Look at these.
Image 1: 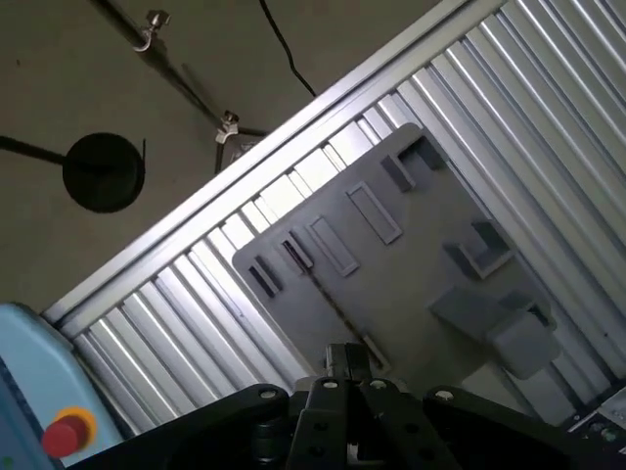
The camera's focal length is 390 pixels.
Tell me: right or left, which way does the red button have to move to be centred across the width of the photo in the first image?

right

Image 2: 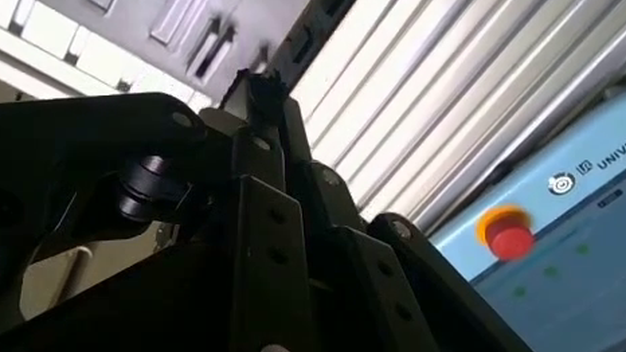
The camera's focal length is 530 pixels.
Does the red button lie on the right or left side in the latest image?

right

